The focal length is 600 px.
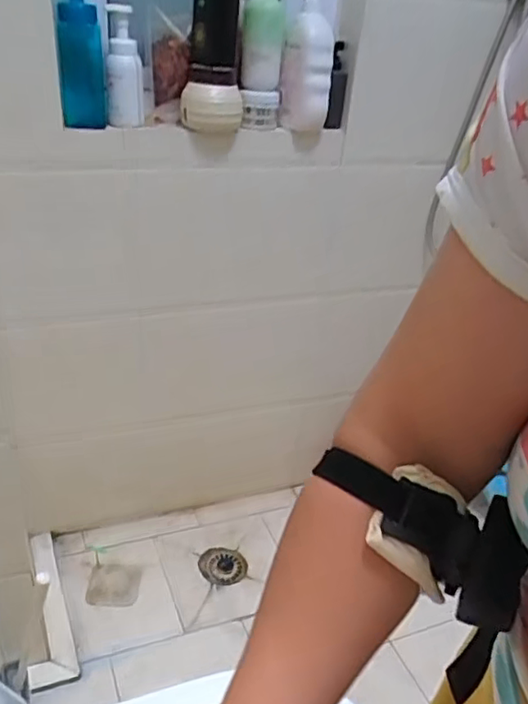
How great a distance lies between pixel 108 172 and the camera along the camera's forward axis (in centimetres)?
116.8

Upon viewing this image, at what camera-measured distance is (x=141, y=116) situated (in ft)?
3.851

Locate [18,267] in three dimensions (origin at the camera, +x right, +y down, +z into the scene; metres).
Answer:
(-0.518, -0.176, 1.267)

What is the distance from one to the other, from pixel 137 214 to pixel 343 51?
52.4 cm

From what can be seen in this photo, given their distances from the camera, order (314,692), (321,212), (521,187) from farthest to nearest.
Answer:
(321,212)
(314,692)
(521,187)

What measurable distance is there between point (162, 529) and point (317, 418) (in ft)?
1.756

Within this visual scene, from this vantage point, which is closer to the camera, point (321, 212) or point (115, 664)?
point (115, 664)

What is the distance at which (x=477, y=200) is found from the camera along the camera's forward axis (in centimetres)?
27.0

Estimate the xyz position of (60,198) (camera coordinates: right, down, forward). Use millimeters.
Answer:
(-393, -294, 1178)

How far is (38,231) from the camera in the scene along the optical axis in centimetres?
122.6

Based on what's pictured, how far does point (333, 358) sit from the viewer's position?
161.8 cm

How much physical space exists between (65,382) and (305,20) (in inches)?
34.26

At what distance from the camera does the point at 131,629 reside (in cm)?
129.6

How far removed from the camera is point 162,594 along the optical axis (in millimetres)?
1386

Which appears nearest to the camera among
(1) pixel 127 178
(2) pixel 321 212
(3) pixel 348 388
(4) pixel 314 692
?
(4) pixel 314 692

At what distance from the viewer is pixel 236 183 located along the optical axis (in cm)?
128.7

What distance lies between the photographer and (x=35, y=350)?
123.6cm

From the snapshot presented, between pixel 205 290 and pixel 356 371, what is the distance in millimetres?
505

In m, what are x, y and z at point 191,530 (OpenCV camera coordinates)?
(-0.197, 0.487, 1.590)

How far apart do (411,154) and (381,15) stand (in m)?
0.326

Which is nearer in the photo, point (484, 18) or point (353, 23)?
point (353, 23)

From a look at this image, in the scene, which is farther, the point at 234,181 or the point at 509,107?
the point at 234,181

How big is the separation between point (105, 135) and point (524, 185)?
1.021 m
